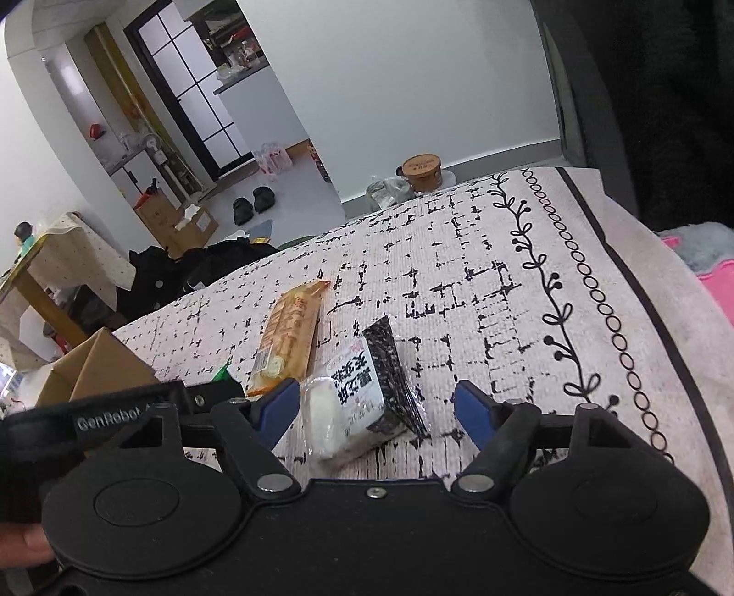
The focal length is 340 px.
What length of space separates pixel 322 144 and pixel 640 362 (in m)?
1.229

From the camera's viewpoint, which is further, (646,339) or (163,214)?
(163,214)

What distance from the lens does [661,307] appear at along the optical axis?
0.430 feet

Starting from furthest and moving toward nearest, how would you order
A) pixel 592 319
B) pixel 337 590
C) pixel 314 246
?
pixel 314 246 > pixel 592 319 > pixel 337 590

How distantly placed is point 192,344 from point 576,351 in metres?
0.350

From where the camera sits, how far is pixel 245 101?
77.36 inches

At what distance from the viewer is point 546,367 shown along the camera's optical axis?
0.508 feet

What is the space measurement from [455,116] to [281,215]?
970 millimetres

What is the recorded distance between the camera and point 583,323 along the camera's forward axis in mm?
156

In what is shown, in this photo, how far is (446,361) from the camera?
188 mm

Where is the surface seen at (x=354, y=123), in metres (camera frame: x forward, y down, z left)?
(1.089, -0.629, 0.079)

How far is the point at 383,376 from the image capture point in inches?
6.13

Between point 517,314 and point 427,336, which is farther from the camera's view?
point 427,336

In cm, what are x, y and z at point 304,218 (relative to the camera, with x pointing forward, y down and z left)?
(149.9, -37.8, 32.8)

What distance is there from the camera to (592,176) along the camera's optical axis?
0.706ft

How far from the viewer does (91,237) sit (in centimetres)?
76.5

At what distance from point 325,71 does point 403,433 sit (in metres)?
1.157

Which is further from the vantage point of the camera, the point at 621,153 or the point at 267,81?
the point at 267,81

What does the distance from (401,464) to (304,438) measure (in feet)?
0.223

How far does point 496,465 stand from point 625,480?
0.093ft

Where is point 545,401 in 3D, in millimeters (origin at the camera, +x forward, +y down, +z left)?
(144, 48, -80)

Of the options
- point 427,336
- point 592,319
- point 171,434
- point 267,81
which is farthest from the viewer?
point 267,81

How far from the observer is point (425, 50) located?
2.911 ft
